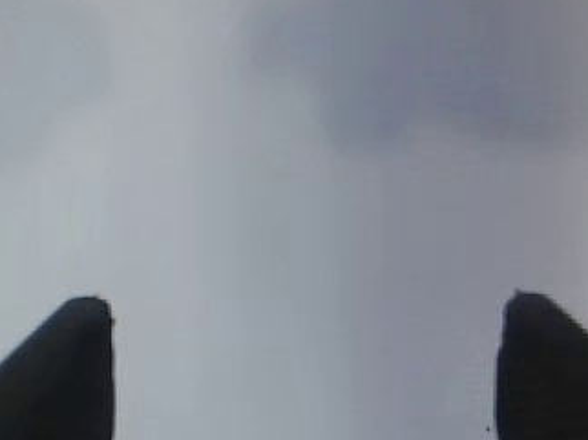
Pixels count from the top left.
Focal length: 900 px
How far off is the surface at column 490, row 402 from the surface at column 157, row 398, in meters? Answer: 0.097 m
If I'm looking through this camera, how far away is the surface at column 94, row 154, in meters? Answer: 0.252 m
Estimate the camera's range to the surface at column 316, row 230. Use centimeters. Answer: 26.2 cm
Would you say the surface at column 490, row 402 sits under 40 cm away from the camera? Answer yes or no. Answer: yes
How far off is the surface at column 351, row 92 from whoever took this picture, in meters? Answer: 0.258 m
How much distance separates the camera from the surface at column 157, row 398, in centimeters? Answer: 26.2 cm
